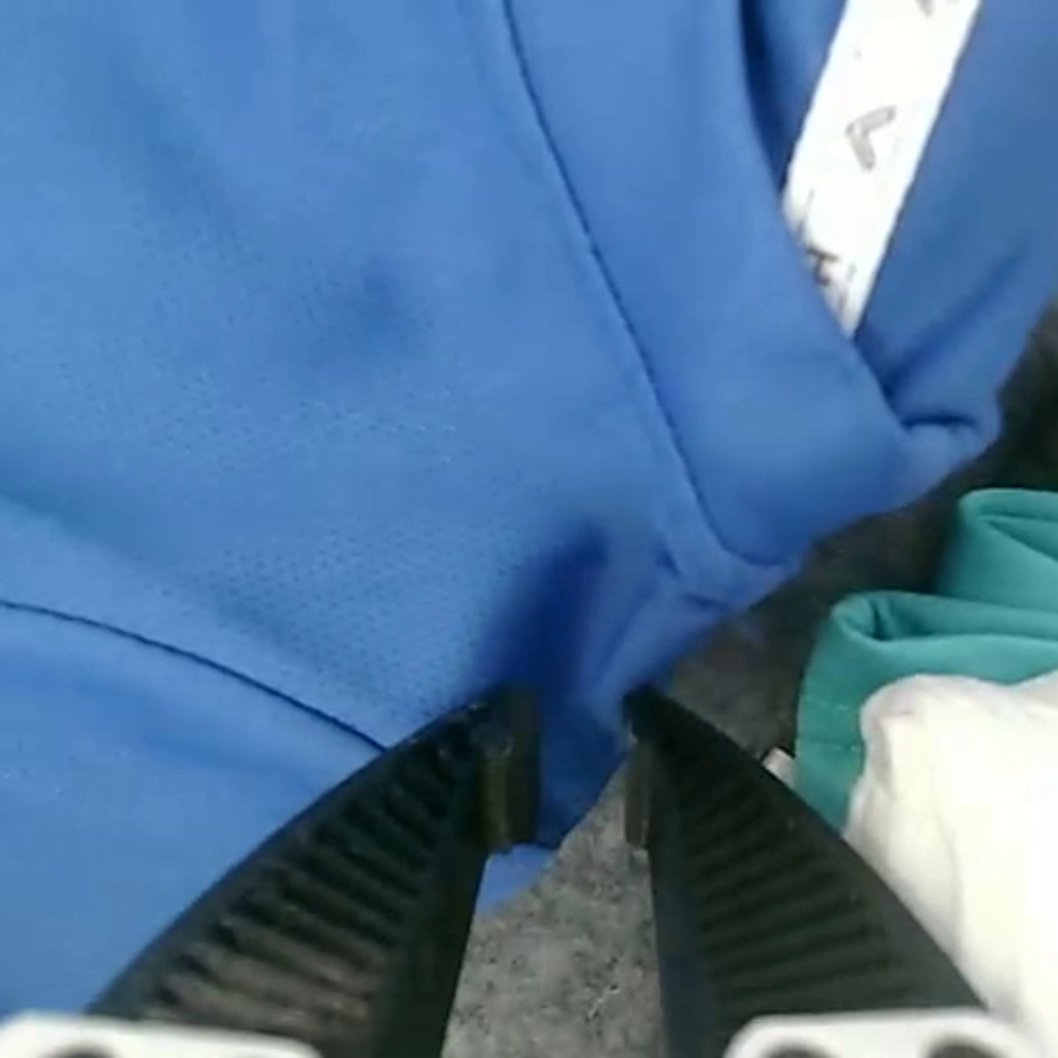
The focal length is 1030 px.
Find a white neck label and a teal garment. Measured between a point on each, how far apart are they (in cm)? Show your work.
White neck label: pixel (894, 58), depth ≈ 11.0 cm
Teal garment: pixel (1052, 582), depth ≈ 11.6 cm
Offset across the image ≈ 5.9 cm
Depth offset = 11.6 − 11.0 = 0.6 cm
Distance = √(offset across the image² + depth offset²) = √(5.9² + 0.6²) = 5.9 cm
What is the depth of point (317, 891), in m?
0.092
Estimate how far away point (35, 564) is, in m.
0.125
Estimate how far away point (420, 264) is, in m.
0.120
